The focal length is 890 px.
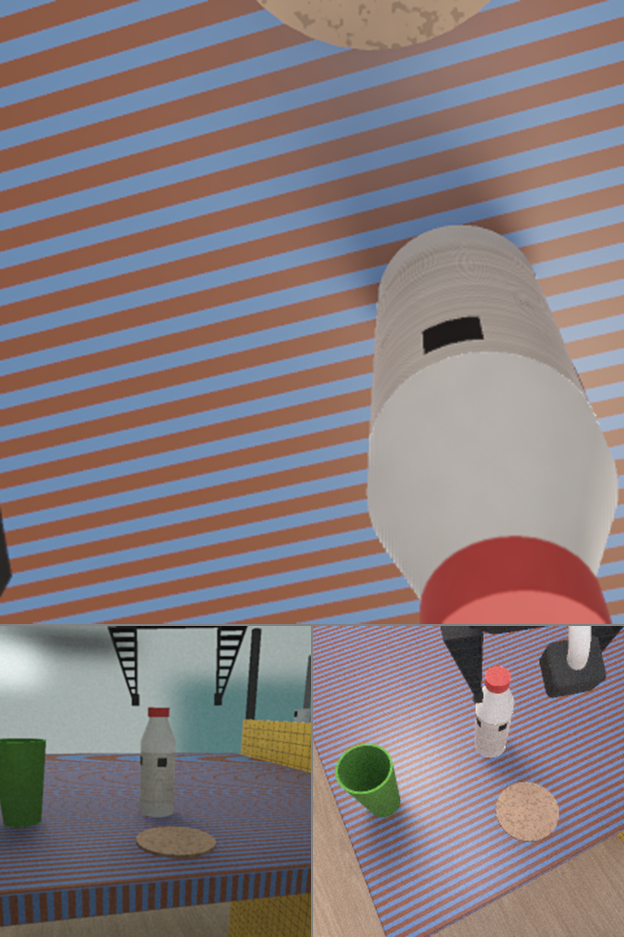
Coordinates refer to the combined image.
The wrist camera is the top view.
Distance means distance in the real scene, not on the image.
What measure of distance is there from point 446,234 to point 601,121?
0.054 m

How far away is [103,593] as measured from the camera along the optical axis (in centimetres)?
32.5

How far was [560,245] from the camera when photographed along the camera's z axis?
10.25 inches

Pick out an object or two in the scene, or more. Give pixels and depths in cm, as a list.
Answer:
- bottle (484, 441): 15.6 cm

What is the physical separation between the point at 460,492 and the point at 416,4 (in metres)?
0.141

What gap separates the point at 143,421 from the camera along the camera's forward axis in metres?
0.296

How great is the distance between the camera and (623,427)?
281 millimetres

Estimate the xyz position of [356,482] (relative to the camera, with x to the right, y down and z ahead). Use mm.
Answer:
(15, 57, 298)

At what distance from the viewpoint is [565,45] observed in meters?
0.239

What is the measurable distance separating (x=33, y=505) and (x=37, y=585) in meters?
0.035

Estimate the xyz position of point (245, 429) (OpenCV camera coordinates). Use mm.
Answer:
(-22, 39, 294)

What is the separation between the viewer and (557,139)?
0.249 m

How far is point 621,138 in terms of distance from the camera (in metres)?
0.247

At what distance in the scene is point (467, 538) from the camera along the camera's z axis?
14.4 cm
